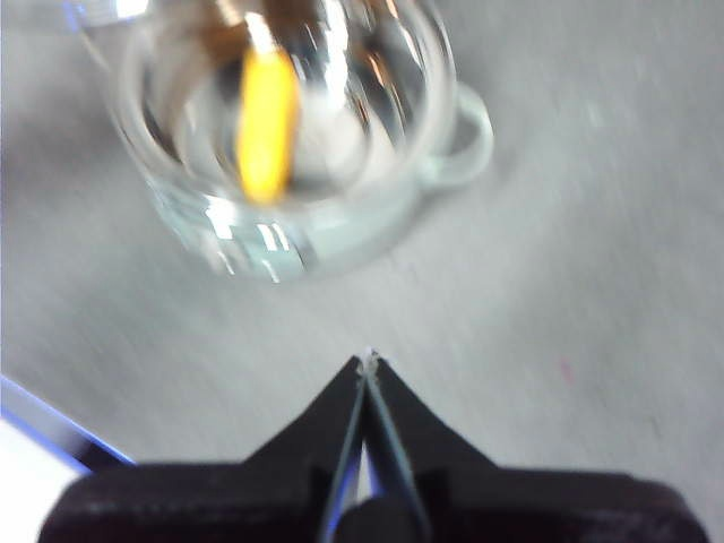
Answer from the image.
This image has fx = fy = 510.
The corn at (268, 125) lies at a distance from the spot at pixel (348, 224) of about 102mm.
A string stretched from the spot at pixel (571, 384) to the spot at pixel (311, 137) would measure 318mm.
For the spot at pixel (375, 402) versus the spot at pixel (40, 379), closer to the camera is the spot at pixel (375, 402).
